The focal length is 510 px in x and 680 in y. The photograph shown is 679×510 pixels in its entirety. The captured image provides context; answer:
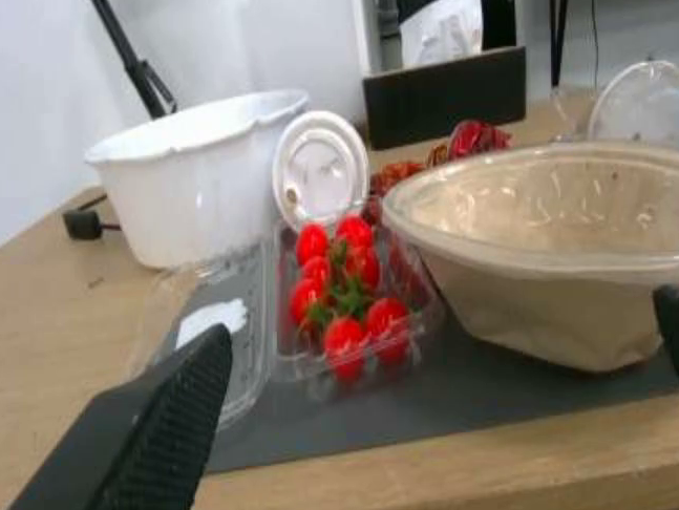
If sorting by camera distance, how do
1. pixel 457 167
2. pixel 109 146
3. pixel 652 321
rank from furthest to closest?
pixel 109 146, pixel 457 167, pixel 652 321

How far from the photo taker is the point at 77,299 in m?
0.501

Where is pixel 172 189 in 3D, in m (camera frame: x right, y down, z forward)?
(-0.141, -0.041, 0.461)

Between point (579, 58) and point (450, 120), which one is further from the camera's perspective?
point (579, 58)

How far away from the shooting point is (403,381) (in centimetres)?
28.1

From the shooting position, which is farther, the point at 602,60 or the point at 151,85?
the point at 602,60

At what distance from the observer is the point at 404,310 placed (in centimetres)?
29.1

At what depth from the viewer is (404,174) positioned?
20.06 inches

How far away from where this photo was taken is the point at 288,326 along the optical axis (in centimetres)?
32.6

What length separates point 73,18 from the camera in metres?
0.818

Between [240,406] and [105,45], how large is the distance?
0.696m

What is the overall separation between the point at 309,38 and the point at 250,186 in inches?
13.81

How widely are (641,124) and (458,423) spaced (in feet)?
0.722

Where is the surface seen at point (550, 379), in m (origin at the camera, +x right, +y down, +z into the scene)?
(0.111, 0.049, 0.254)

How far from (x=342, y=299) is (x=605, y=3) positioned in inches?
112.35

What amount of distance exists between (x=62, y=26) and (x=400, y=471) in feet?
2.653

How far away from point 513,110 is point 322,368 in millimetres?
539

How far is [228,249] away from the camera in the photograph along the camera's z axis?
493 mm

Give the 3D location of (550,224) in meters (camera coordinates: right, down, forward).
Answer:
(0.134, -0.014, 0.308)

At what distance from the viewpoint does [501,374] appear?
266 mm

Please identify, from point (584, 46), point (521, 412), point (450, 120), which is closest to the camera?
point (521, 412)

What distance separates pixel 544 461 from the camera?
21.3 cm
